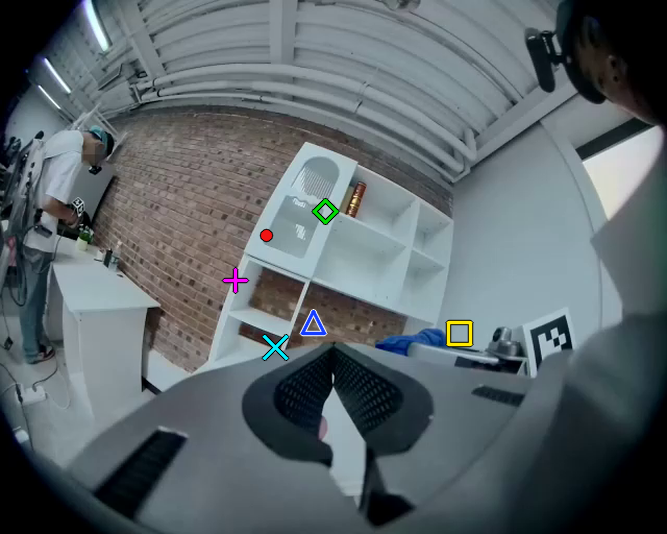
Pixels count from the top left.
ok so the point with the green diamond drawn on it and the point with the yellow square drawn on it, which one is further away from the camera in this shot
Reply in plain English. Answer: Between the point with the green diamond drawn on it and the point with the yellow square drawn on it, the object deeper in the scene is the point with the yellow square drawn on it.
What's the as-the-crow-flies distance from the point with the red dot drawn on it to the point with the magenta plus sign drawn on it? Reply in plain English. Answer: The point with the red dot drawn on it and the point with the magenta plus sign drawn on it are 8.8in apart.
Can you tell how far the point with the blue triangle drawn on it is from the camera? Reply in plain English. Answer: The point with the blue triangle drawn on it appears at a camera distance of 35.9in.
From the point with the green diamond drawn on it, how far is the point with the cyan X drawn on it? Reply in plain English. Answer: Taking depth into account, the point with the green diamond drawn on it and the point with the cyan X drawn on it are 30.7in apart.
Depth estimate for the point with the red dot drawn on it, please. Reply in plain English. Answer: Measured from the camera, the point with the red dot drawn on it is 24.2in away.
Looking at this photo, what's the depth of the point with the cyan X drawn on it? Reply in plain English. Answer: Seen from the camera, the point with the cyan X drawn on it lies at a depth of 32.0in.
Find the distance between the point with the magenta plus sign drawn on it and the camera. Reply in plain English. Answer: The point with the magenta plus sign drawn on it has a depth from the camera of 22.8in.
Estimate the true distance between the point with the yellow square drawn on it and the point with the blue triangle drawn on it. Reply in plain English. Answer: From the point with the yellow square drawn on it to the point with the blue triangle drawn on it it is 37.2in.
